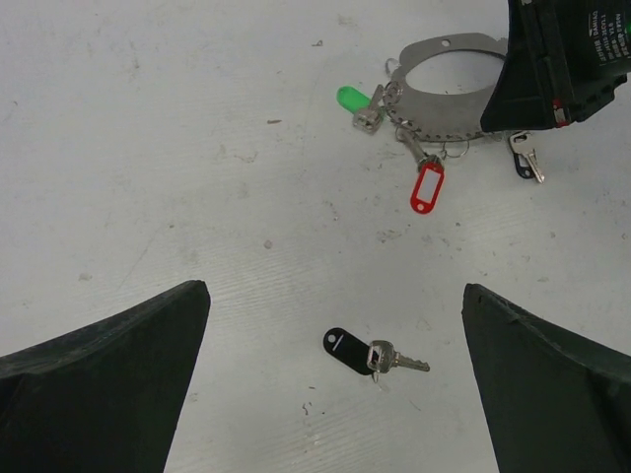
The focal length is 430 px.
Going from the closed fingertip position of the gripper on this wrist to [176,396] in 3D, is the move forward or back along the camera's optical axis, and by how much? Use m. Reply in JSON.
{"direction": "back", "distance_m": 0.022}

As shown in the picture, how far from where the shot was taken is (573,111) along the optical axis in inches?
10.86

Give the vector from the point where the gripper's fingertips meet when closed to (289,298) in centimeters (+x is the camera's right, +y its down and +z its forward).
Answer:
(-2.7, 3.0, 19.1)

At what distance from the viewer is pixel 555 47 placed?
10.19 inches

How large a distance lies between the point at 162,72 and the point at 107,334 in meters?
0.335

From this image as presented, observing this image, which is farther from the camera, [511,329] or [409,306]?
[409,306]

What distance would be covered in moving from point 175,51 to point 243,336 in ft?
0.831

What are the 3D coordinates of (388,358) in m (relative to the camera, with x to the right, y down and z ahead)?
(0.059, 0.097, 0.335)

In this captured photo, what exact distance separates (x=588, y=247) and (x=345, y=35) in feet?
1.003

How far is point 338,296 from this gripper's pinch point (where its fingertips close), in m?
0.199

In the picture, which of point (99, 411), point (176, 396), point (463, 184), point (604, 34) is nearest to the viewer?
point (99, 411)

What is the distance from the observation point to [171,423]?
0.124 meters

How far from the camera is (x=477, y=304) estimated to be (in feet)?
0.425

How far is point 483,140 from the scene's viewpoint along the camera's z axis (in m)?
0.396

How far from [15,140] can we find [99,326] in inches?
12.62

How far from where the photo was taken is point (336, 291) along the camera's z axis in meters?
0.346

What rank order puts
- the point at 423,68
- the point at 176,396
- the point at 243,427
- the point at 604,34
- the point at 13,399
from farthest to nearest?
the point at 423,68
the point at 243,427
the point at 604,34
the point at 176,396
the point at 13,399

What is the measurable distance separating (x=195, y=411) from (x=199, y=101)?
0.250 meters

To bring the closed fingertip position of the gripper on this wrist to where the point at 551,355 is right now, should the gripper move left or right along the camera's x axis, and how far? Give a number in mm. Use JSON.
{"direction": "right", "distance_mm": 40}

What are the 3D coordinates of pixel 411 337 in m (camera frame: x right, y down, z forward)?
(0.079, 0.083, 0.343)

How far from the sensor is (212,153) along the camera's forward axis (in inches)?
14.33

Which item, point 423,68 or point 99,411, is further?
point 423,68

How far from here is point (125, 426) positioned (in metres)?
0.100

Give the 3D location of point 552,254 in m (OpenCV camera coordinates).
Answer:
(0.218, 0.017, 0.375)

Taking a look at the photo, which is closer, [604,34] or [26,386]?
[26,386]

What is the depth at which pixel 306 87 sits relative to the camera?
39.0 cm

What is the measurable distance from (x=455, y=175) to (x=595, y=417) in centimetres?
34.0
